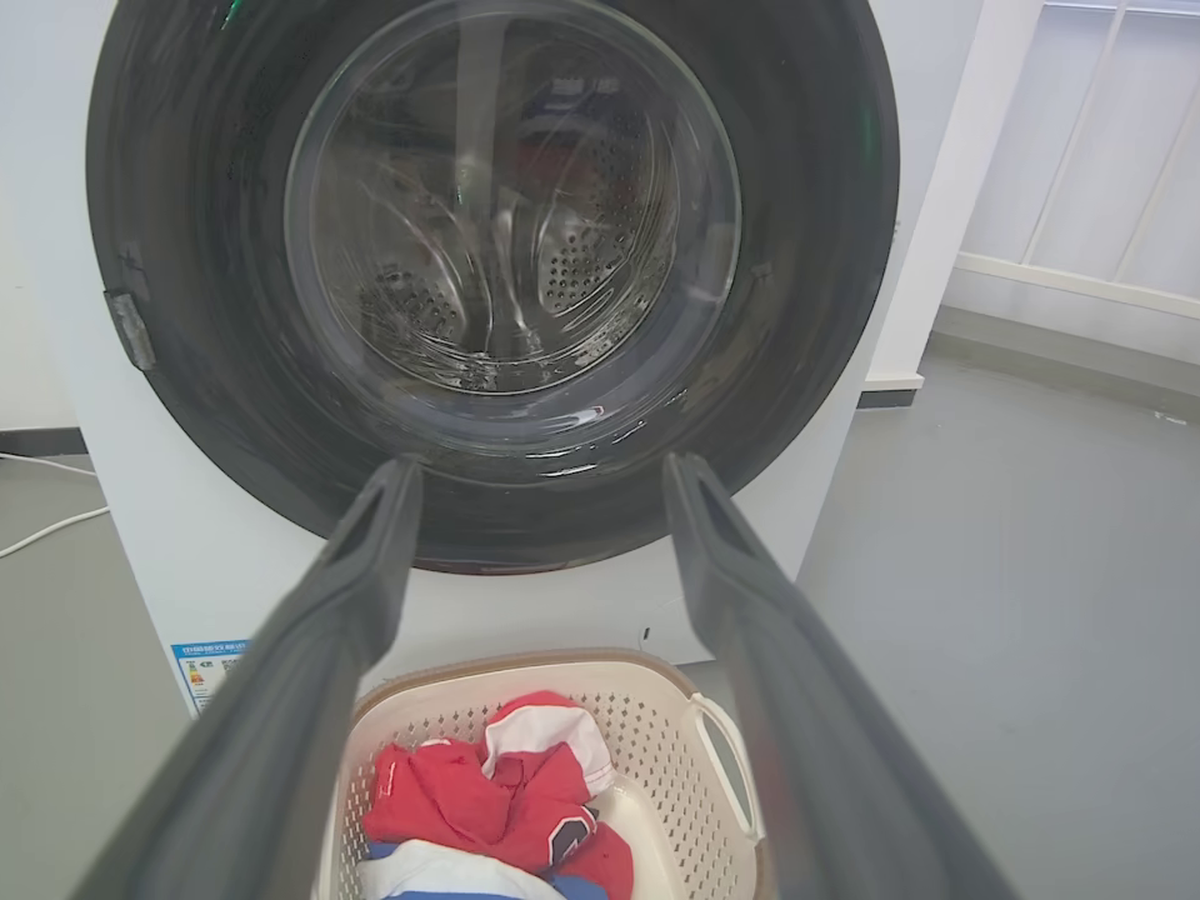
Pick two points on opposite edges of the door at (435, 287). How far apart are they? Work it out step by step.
Real size ≈ 48.3 cm
Edge pixels: (105, 287), (876, 287)
Apparent size = 876 - 105 = 771 px
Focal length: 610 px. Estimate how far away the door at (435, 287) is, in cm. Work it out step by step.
Distance from the camera = focal length * real size / apparent size = 610 * 48.3 / 771 = 38.2 cm
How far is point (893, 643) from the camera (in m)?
0.767
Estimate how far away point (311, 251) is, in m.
0.409
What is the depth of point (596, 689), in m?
0.548
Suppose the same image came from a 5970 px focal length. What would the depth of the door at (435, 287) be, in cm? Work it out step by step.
Distance from the camera = focal length * real size / apparent size = 5970 * 48.3 / 771 = 374.0 cm
